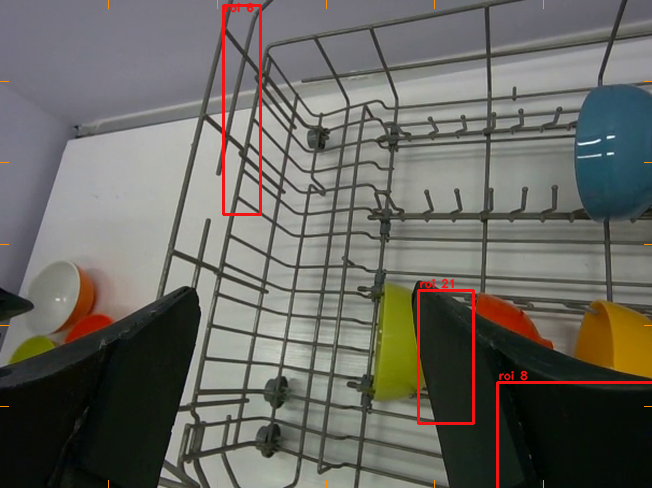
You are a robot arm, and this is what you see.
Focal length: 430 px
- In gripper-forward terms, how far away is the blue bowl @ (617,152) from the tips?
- ~6.3 in
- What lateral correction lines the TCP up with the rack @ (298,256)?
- left 0.8 in
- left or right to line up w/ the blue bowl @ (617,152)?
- right
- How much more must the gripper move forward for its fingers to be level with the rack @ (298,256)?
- ~9.5 in
